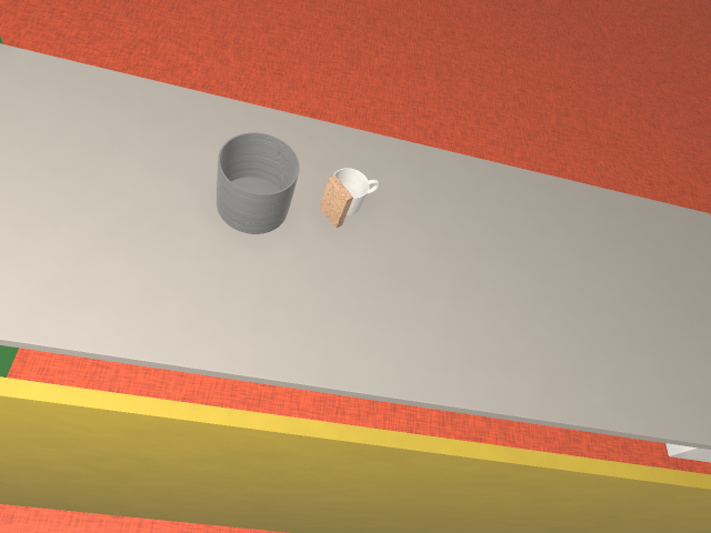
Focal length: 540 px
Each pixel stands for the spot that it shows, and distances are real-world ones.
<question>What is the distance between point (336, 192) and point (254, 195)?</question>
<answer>17.6 cm</answer>
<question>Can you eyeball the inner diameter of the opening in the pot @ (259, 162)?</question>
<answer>14.3 cm</answer>
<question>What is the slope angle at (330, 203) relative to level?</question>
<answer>90°</answer>
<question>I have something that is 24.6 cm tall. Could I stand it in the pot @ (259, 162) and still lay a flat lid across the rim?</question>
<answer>no</answer>
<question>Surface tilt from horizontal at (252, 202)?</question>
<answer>90°</answer>
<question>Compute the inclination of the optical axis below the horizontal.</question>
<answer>56°</answer>
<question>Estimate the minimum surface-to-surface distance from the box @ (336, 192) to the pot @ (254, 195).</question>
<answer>6.4 cm</answer>
